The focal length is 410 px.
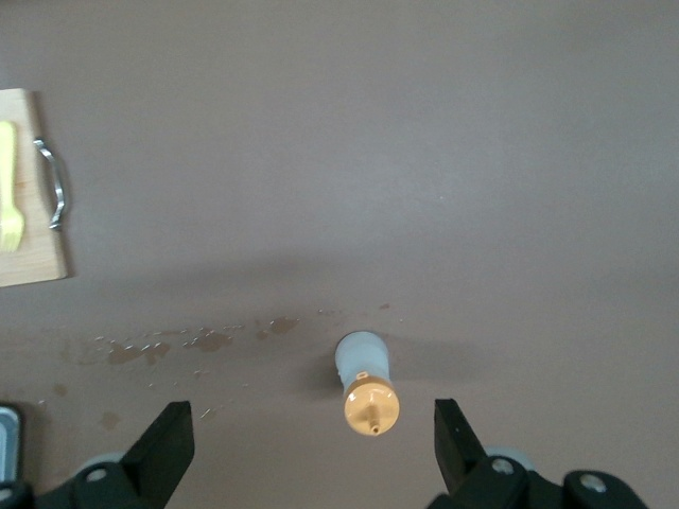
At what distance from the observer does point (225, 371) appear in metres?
0.55

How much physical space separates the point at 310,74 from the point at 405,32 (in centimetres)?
13.3

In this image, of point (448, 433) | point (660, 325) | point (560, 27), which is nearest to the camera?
point (448, 433)

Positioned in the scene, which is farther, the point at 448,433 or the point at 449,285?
the point at 449,285

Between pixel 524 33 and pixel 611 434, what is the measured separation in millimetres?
558

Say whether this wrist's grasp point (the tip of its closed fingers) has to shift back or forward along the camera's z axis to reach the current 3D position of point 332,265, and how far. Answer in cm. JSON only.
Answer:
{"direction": "forward", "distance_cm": 37.9}

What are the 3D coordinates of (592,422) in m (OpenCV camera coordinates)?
(0.350, 0.233, 0.569)

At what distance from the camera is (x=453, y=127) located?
1.744ft

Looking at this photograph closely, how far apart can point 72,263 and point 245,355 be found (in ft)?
0.84

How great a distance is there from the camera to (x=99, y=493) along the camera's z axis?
0.315ft

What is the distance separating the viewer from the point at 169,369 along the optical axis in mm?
550

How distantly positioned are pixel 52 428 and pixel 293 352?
345mm

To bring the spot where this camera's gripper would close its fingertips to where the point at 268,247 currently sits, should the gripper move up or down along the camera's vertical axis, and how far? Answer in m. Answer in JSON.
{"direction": "up", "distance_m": 0.071}

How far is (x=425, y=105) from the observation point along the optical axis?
52.9cm

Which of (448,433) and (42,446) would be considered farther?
(42,446)

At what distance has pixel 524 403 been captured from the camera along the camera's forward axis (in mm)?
564

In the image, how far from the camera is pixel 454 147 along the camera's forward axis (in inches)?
21.01

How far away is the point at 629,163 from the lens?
1.773ft

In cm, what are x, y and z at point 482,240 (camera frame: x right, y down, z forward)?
(18.6, -2.1, 54.4)

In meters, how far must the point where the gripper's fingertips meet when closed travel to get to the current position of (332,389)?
0.41

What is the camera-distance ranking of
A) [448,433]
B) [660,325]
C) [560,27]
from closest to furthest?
[448,433] → [560,27] → [660,325]

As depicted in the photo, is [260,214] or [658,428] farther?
[658,428]

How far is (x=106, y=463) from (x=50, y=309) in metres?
0.54

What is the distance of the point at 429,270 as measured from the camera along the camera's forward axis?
1.792 feet

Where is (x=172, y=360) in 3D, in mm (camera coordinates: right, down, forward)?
(-228, 139, 549)

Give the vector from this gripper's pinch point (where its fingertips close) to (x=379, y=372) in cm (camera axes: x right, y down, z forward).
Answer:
(5.0, 6.4, 27.3)

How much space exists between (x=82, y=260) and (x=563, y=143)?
0.65 m
